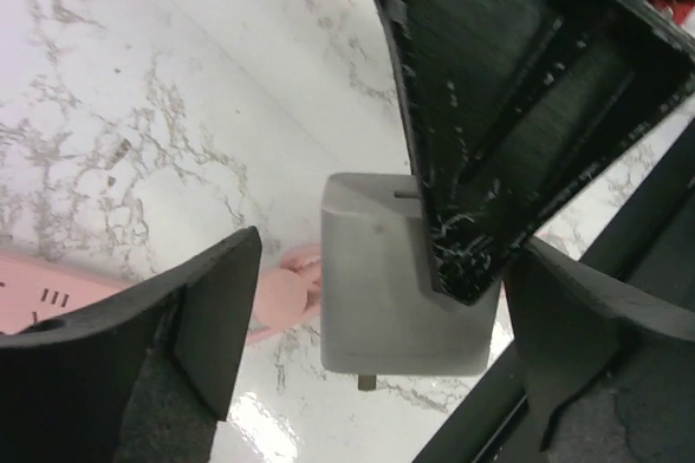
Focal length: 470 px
(1) what is distance of the pink power strip near x=40, y=291 to the camera
Solution: Maybe 27.8 cm.
(2) Does the pink power strip near x=40, y=291 lie left or right of the jaws?
Solution: Pretty sure it's left.
